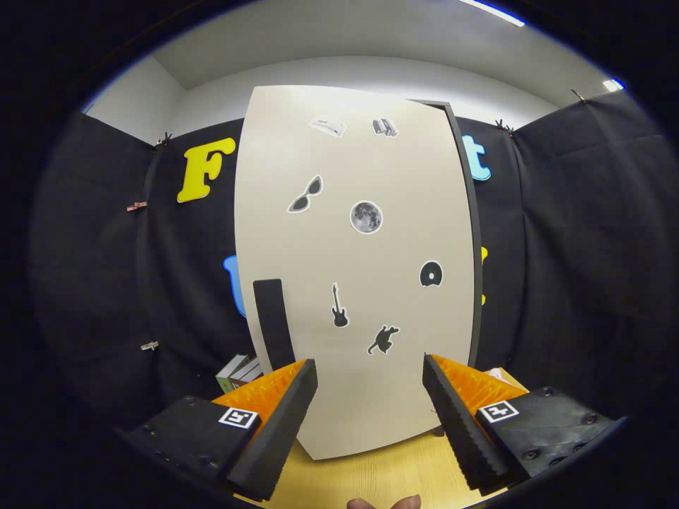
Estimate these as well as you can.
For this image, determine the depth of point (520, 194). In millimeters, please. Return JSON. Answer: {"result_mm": 856}
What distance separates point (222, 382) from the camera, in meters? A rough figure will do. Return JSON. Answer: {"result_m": 0.47}
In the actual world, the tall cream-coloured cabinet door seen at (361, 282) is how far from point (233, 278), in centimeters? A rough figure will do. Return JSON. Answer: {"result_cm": 67}
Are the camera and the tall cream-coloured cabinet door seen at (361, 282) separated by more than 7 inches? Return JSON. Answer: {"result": true}
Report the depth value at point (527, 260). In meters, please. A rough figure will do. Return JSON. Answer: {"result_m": 0.86}
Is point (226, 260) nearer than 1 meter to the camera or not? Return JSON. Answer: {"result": true}
